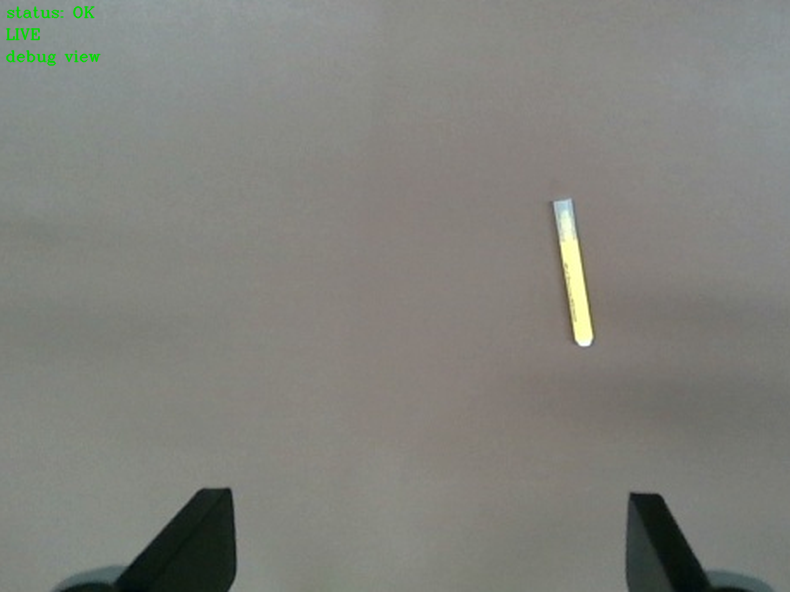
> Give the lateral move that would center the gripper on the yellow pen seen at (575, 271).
0.10 m right, more or less.
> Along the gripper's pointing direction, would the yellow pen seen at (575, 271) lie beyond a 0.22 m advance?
Yes
